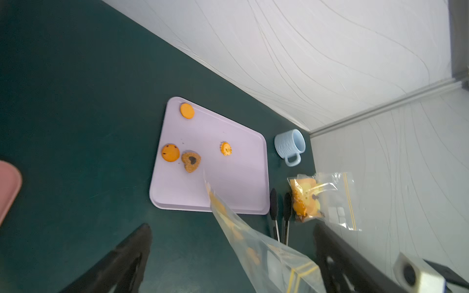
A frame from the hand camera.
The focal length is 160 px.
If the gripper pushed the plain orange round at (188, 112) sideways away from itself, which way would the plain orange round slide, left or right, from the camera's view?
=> left
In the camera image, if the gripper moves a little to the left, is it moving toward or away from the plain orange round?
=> toward
